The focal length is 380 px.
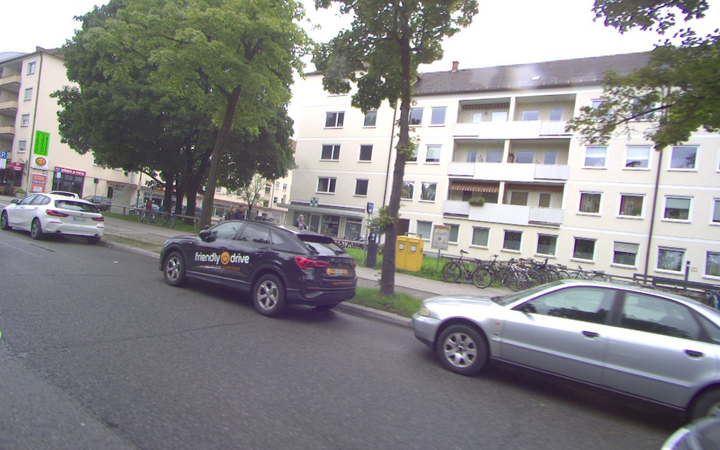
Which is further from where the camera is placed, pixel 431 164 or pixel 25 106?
pixel 25 106

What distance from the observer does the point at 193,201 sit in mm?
24102

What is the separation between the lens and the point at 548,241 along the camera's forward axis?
25.9 metres

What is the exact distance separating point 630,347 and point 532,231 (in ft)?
78.7

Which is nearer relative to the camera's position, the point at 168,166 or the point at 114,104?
the point at 114,104

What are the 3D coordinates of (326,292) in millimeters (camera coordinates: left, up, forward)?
(554, -1073, 6264)

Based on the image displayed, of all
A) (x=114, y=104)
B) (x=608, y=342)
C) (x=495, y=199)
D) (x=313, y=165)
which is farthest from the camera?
(x=313, y=165)

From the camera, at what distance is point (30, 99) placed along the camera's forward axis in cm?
4068

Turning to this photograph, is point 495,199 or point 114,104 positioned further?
point 495,199

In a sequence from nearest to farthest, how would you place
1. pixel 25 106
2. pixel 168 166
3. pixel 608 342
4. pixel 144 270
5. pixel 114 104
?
pixel 608 342 < pixel 144 270 < pixel 114 104 < pixel 168 166 < pixel 25 106

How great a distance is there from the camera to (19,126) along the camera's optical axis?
4162 cm

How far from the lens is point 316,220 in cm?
3526

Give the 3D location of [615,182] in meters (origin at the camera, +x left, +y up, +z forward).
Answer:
(-16.12, 2.56, 24.12)

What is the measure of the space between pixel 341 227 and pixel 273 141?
13.5m

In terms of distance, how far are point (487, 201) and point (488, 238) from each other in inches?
121

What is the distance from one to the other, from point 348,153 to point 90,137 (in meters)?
18.9

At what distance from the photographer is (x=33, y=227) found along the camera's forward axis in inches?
473

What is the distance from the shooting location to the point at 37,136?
3980 centimetres

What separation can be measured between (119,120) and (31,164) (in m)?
31.0

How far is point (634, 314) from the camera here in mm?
4169

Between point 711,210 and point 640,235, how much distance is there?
11.6ft

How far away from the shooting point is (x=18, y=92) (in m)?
42.1

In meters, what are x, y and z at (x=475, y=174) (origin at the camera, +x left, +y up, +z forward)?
(-8.54, 3.56, 28.32)
